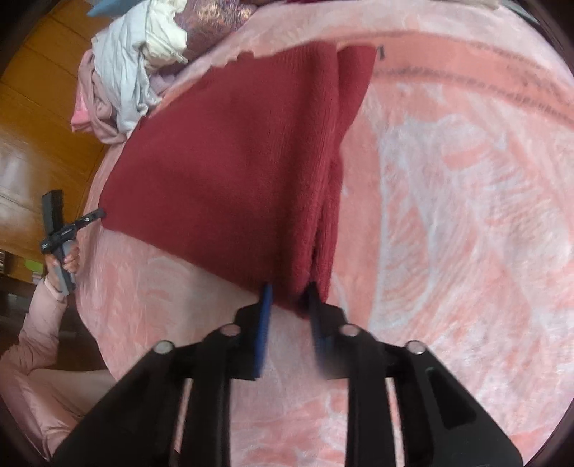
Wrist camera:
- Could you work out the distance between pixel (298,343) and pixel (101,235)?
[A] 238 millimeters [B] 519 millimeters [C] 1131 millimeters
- B
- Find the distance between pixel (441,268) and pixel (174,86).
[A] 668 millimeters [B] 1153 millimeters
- A
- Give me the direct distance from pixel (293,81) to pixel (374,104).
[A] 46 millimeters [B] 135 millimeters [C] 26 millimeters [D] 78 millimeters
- D
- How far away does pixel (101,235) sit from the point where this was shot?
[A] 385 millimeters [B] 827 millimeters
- A
